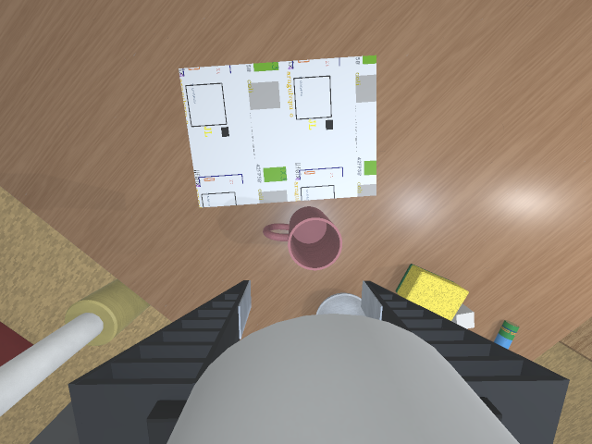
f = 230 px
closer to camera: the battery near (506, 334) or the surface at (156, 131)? the surface at (156, 131)
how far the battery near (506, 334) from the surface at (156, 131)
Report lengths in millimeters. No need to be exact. 698 millimetres
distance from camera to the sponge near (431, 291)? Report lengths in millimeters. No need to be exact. 370 millimetres
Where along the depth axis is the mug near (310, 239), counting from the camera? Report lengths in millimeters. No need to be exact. 386 millimetres
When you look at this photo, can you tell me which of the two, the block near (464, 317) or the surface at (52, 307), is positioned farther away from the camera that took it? the surface at (52, 307)
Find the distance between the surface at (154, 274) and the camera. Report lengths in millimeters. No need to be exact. 398 millimetres
